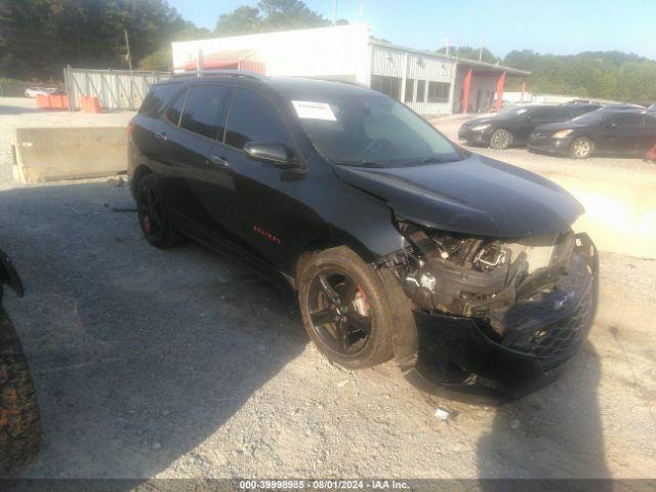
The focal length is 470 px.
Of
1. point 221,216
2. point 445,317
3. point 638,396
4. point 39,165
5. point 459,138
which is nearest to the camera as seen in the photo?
point 445,317

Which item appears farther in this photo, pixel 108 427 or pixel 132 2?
pixel 132 2

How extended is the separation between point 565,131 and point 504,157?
2054 mm

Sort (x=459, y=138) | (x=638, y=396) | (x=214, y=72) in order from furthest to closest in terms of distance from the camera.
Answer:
(x=459, y=138)
(x=214, y=72)
(x=638, y=396)

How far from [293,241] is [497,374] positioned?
151 centimetres

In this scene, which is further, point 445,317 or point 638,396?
point 638,396

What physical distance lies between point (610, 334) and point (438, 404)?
1757 millimetres

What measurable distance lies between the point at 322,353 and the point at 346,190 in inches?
43.6

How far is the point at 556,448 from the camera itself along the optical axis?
249 cm

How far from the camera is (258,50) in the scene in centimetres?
3008

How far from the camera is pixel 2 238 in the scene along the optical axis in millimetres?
5270

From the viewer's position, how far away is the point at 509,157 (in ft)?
45.1

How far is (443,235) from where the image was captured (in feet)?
8.69

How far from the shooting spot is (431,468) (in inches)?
92.1

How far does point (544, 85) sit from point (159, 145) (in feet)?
275

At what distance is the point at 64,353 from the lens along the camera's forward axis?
311 cm

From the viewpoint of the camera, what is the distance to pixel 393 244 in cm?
260

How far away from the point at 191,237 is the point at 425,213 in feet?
8.69

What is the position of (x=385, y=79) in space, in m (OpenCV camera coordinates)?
(3.29, -9.47, 26.77)

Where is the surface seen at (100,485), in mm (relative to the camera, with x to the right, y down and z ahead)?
(-1038, 1094, 2152)

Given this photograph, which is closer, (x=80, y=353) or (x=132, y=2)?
(x=80, y=353)

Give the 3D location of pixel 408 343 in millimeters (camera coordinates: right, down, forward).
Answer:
(461, 561, 2699)

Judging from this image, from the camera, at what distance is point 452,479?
2.29m
